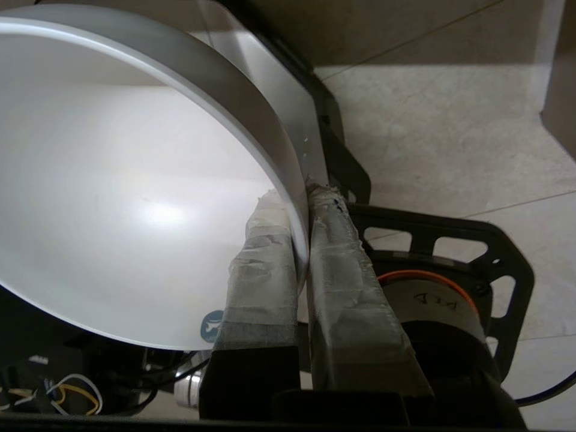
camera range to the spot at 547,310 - 0.813 metres
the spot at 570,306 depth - 0.799 metres
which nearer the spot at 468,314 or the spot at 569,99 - The spot at 468,314
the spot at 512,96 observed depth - 0.620 metres
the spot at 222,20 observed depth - 0.422 metres
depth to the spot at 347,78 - 0.661 metres
